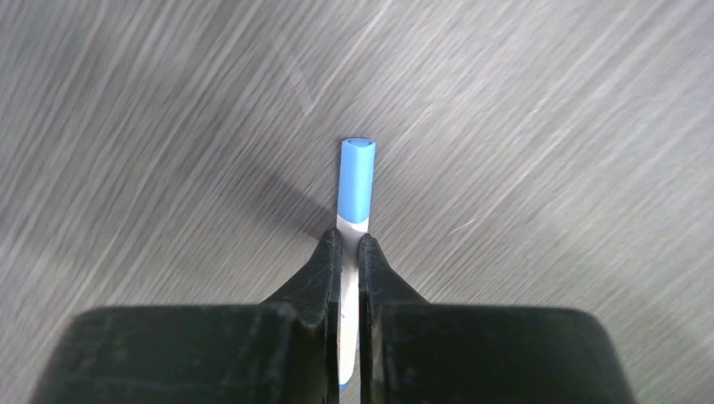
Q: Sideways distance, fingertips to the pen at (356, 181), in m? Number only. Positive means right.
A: +0.002
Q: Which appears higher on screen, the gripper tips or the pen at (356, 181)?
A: the pen at (356, 181)
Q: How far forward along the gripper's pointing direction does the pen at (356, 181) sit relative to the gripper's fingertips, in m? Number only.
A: 0.013
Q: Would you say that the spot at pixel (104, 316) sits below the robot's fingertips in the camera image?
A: yes
